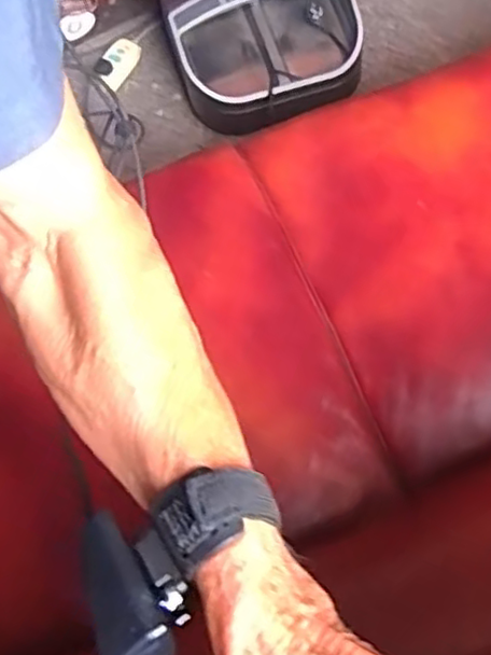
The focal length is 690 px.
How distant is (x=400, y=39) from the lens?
58.57 inches

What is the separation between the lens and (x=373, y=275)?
897mm

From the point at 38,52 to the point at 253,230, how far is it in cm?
64.0

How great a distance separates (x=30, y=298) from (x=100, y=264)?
4.3cm

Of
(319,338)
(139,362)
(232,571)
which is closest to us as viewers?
(232,571)

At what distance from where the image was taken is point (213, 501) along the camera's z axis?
297mm

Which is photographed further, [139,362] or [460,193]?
[460,193]

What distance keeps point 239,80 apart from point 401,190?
0.65m

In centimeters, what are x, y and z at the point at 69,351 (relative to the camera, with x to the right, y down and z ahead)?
(-8.2, 1.1, 35.0)

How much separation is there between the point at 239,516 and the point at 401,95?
2.698ft

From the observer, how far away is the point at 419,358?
2.850 ft

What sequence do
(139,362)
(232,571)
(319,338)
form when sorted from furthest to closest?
1. (319,338)
2. (139,362)
3. (232,571)

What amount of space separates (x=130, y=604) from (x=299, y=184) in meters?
0.74

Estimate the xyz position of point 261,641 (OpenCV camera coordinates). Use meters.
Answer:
(0.007, 0.124, 0.278)

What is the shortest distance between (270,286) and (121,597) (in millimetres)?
626

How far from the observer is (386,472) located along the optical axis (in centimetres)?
85.7

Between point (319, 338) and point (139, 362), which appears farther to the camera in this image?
point (319, 338)

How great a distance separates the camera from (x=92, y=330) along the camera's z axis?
341 mm

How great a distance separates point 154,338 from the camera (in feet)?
1.13

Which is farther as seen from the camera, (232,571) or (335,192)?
(335,192)

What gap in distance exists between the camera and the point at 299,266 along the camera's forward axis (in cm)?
91.4

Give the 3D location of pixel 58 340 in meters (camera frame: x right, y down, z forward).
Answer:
(-0.089, 0.006, 0.356)

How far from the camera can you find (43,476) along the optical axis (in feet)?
2.75
